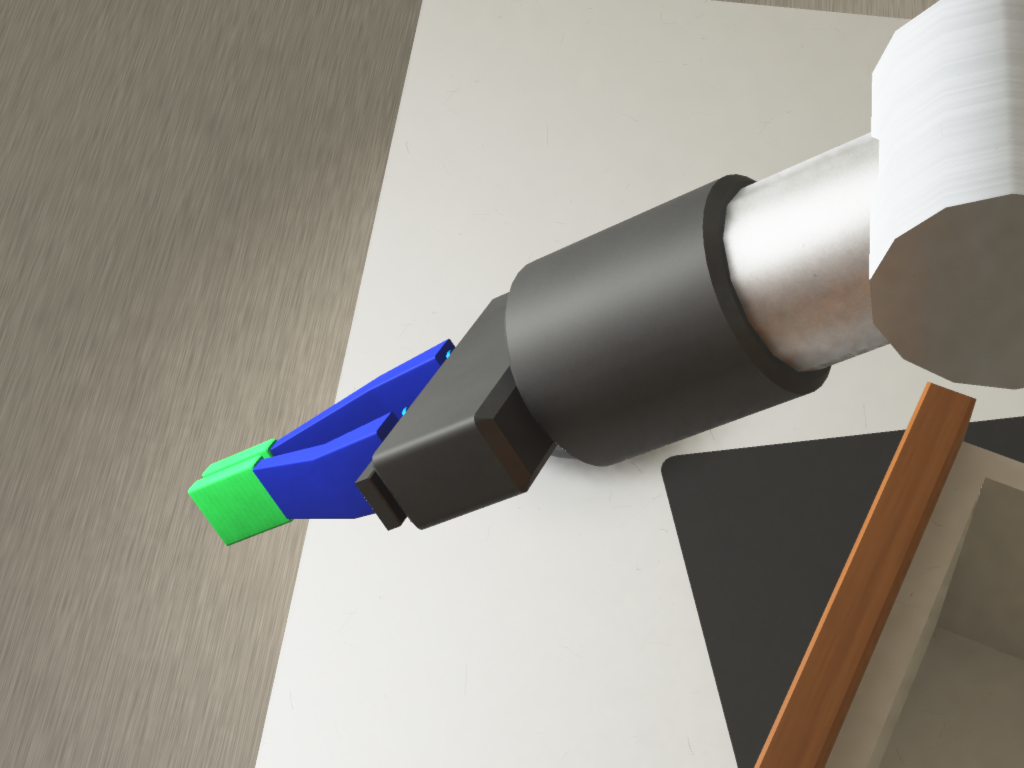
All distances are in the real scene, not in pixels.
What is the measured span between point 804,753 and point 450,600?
23.48 inches

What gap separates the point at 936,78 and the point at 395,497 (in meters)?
0.195

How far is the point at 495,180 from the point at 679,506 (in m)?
0.248

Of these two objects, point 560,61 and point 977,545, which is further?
point 560,61

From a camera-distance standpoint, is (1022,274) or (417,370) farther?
(417,370)

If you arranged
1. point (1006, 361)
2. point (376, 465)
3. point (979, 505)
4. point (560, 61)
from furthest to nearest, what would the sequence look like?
1. point (560, 61)
2. point (376, 465)
3. point (1006, 361)
4. point (979, 505)

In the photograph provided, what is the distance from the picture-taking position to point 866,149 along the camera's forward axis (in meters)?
0.540

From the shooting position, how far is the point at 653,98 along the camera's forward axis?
1247mm

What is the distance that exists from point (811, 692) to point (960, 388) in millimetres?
699

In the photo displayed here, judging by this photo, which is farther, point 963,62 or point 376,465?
point 376,465

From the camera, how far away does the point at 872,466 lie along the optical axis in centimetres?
107.4

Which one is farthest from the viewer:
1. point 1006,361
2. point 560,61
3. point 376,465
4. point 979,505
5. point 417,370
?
point 560,61

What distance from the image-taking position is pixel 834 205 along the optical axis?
1.766 ft

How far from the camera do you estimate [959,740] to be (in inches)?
20.42

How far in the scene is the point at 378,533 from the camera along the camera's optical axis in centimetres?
103.9

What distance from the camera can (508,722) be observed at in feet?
3.191

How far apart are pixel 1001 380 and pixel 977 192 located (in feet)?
0.214

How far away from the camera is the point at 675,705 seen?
0.981m

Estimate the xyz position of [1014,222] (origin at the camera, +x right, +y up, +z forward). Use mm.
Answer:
(118, 38, 494)

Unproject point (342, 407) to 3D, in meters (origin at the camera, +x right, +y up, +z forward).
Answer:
(-0.055, -0.008, 0.677)

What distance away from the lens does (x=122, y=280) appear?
221.8 centimetres

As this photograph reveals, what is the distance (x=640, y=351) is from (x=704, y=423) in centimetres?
3.2

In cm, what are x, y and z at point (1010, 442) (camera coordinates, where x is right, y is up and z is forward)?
(25.8, -3.0, 108.6)
